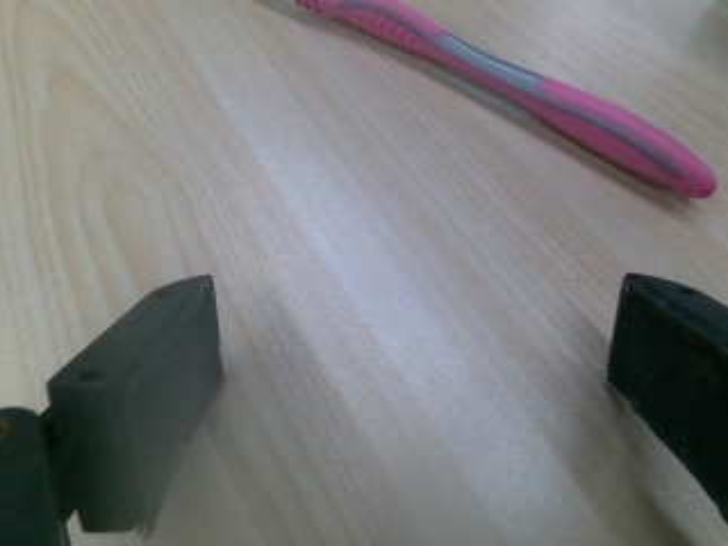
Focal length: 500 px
| depth at point [617, 171] | 0.127 m. |
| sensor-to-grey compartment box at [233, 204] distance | Can't see any grey compartment box. |
